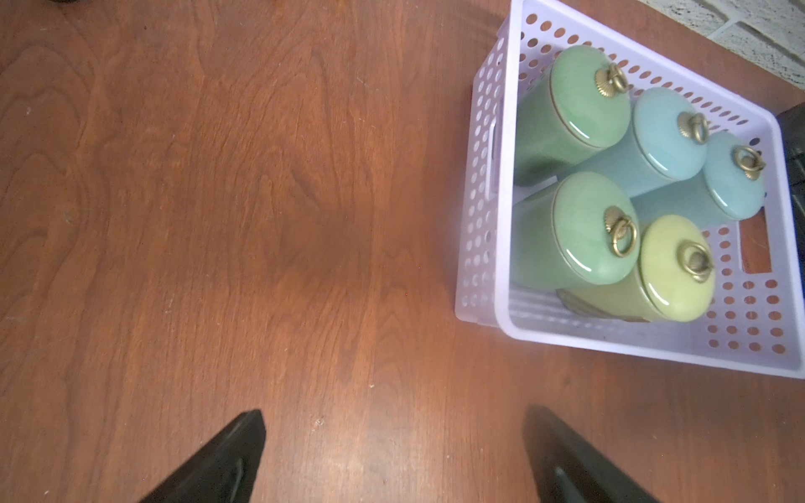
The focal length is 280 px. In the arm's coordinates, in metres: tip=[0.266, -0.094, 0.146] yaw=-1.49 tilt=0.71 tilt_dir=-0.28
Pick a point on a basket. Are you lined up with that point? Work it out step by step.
Basket: pixel (730, 330)
Where the gripper would land if lowered straight down: (348, 357)
Error right in the image ≈ 0.409 m
Error up in the image ≈ 0.010 m
Image right, in the arm's axes = (cos(yaw), sin(yaw)) = (cos(-1.49), sin(-1.49)) = (0.081, -0.997)
Image up, in the arm's axes = (-sin(yaw), cos(yaw)) = (0.997, 0.081)
Move = error right * image right + error up * image up = 0.409 * (0.081, -0.997) + 0.010 * (0.997, 0.081) = (0.043, -0.407) m
Target = tip + move = (0.266, -0.094) + (0.043, -0.407) = (0.309, -0.501) m
Length of the move = sqrt(0.043^2 + (-0.407)^2) = 0.409 m
Lined up (within 0.02 m)? 0.409 >= 0.02, so no
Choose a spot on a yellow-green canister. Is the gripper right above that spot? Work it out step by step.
Yellow-green canister: pixel (666, 290)
Where the gripper would land if lowered straight down: (348, 357)
Error right in the image ≈ 0.224 m
Error up in the image ≈ 0.045 m
Image right, in the arm's axes = (cos(yaw), sin(yaw)) = (cos(-1.49), sin(-1.49)) = (0.081, -0.997)
Image up, in the arm's axes = (-sin(yaw), cos(yaw)) = (0.997, 0.081)
Move = error right * image right + error up * image up = 0.224 * (0.081, -0.997) + 0.045 * (0.997, 0.081) = (0.063, -0.220) m
Target = tip + move = (0.266, -0.094) + (0.063, -0.220) = (0.329, -0.314) m
Length of the move = sqrt(0.063^2 + (-0.220)^2) = 0.229 m
Lined up (within 0.02 m)? 0.229 >= 0.02, so no
